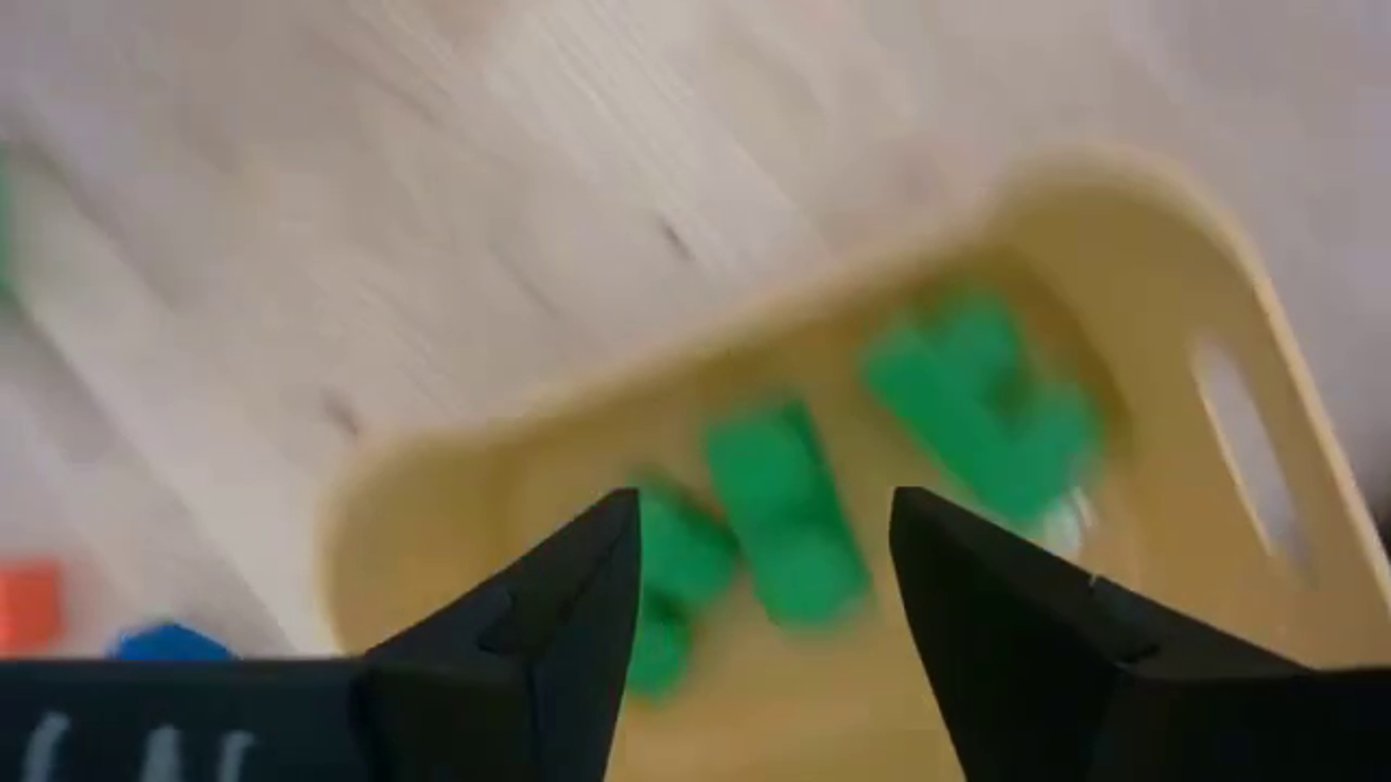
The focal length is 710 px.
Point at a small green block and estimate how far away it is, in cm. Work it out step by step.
Pixel: (774, 487)
Endpoints: (747, 411), (825, 623)
Apparent span = sqrt((825 - 747)**2 + (623 - 411)**2) = 226 px
Real span ~ 5.9 cm
Distance from the camera = focal length * real span / apparent span = 710 * 5.9 / 226 = 18.5 cm
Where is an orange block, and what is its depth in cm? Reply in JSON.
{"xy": [31, 576], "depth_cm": 26.2}
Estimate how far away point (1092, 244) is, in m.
0.193
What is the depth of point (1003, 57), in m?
0.197
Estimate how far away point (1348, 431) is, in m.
0.185
